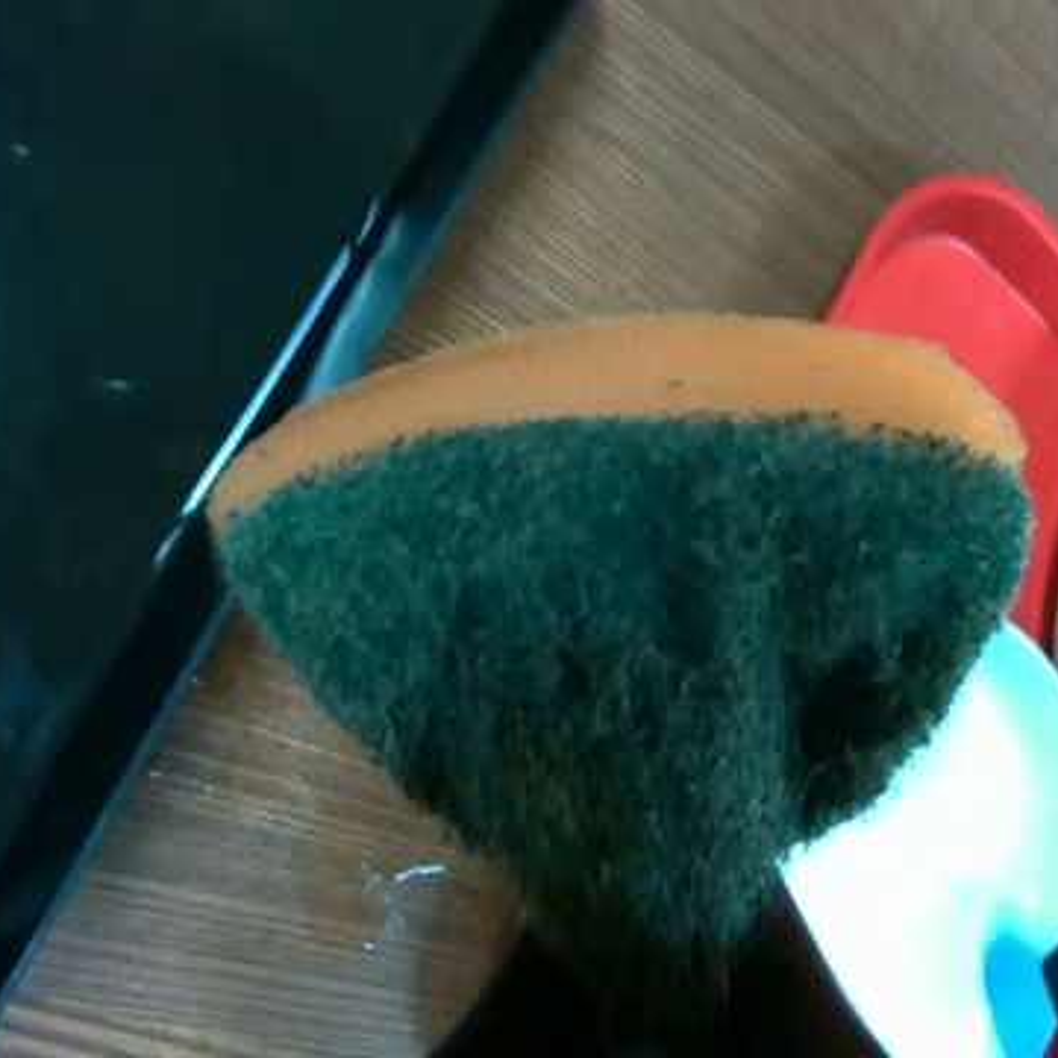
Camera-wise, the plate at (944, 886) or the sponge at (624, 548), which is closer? I'd say the sponge.
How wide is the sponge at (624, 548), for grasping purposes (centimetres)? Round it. About 5 centimetres.
